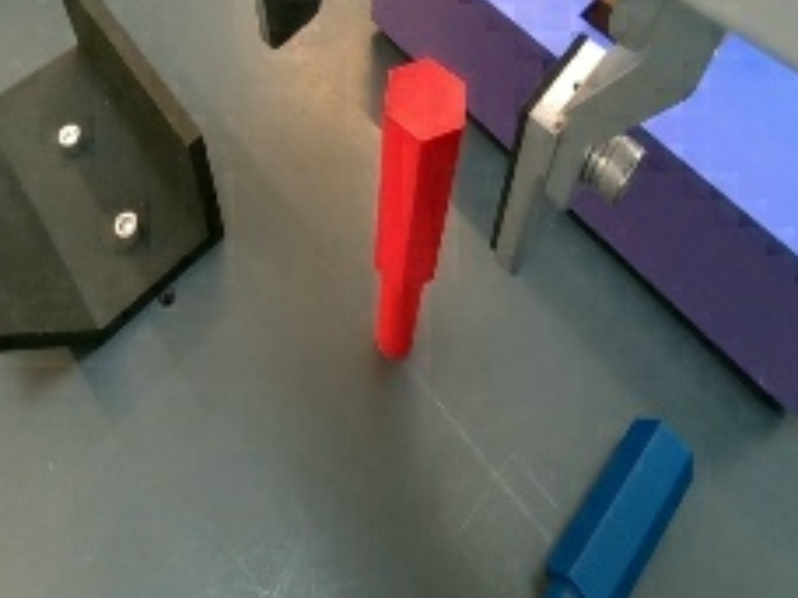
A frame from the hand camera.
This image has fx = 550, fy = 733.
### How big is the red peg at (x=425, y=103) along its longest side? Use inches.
Around 3.8 in long.

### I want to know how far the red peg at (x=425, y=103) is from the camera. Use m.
Looks like 0.136 m.

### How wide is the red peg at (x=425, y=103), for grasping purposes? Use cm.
My estimate is 1.9 cm.

